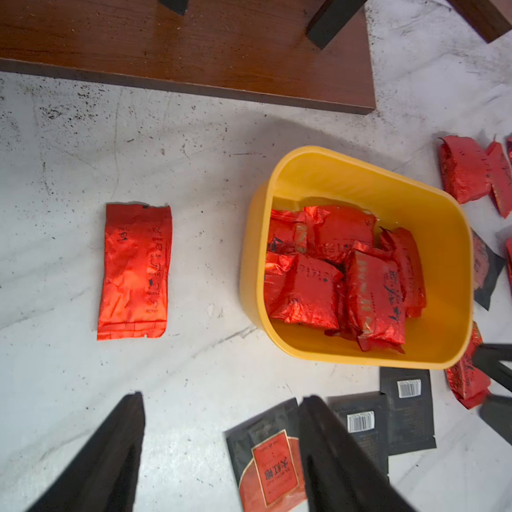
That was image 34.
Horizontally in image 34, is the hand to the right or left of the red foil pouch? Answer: Right.
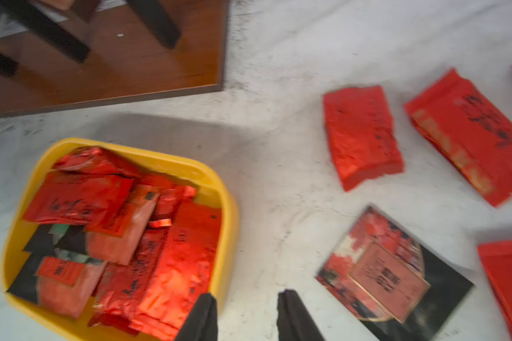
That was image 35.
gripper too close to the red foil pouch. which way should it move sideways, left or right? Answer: Right.
